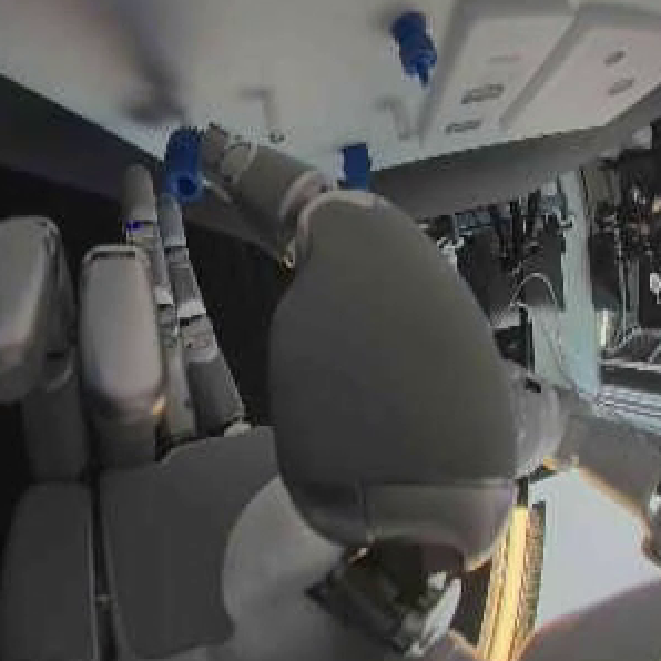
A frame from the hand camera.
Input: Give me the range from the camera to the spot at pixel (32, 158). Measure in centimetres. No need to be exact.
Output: approx. 9 centimetres
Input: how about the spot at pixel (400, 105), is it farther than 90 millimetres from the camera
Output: yes
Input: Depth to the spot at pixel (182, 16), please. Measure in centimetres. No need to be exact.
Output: approx. 6 centimetres
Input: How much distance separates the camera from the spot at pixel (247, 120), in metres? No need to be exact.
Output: approx. 0.13 metres
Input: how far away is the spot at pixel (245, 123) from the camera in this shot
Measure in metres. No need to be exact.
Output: approx. 0.13 metres
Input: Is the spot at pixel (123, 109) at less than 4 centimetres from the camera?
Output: no
